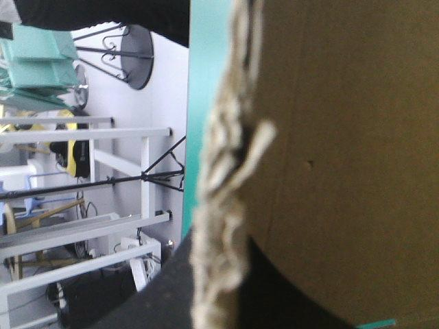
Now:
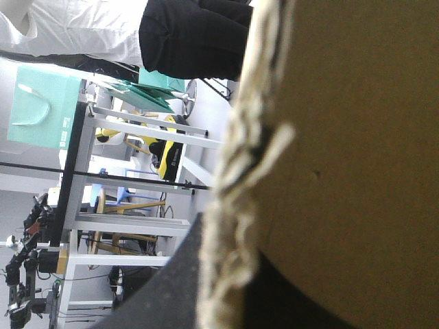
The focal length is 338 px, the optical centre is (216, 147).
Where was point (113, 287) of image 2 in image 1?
[55, 302]
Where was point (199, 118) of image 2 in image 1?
[98, 106]
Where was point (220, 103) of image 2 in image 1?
[119, 86]
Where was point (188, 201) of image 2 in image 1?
[110, 193]
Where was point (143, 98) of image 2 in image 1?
[30, 100]
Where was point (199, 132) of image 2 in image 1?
[103, 121]
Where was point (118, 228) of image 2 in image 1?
[44, 245]
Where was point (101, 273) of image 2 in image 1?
[37, 294]
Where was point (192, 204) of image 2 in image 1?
[115, 194]
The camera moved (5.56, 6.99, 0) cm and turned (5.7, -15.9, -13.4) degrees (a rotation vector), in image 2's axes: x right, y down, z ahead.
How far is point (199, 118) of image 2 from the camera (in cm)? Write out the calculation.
In image 1: (98, 106)
Lens distortion: small
With the camera's turn undone = (98, 106) rotated by (-5.7, 15.9, 13.4) degrees = (204, 127)
Parallax in y = 127 - 118 = 9 px, too small to triangulate
Depth by eye ≈ 285.2 cm
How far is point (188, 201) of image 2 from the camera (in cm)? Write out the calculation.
In image 1: (110, 193)
Lens distortion: small
With the camera's turn undone = (110, 193) rotated by (-5.7, 15.9, 13.4) degrees = (194, 210)
Parallax in y = 210 - 201 = 9 px, too small to triangulate
Depth by eye ≈ 271.6 cm
